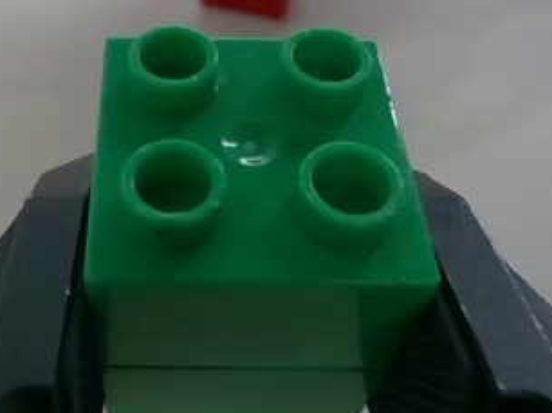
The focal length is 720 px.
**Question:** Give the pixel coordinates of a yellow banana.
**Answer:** No yellow banana visible

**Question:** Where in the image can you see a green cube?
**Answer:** (251, 174)

